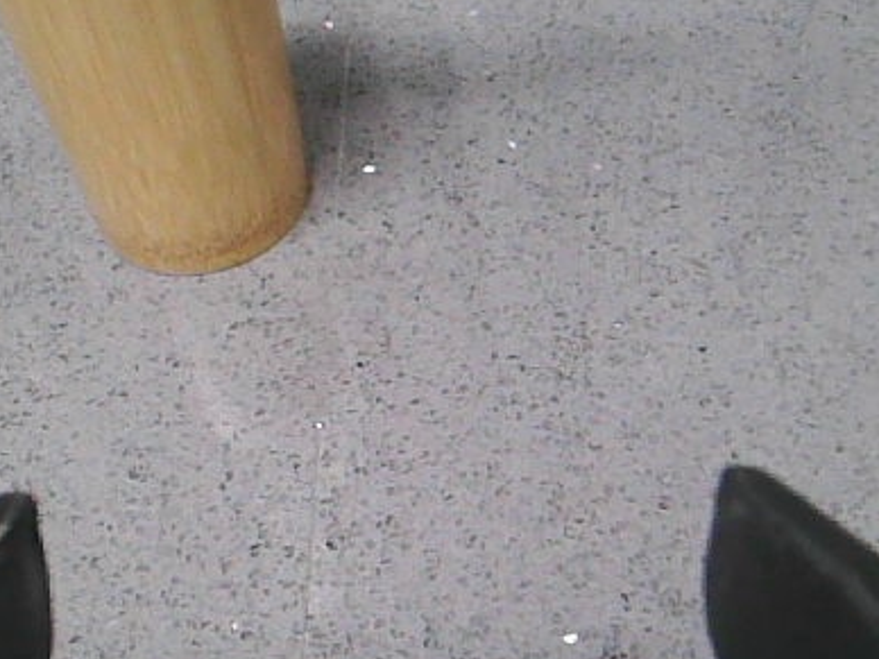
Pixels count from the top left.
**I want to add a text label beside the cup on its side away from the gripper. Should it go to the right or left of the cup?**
left

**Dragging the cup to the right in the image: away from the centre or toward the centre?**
toward the centre

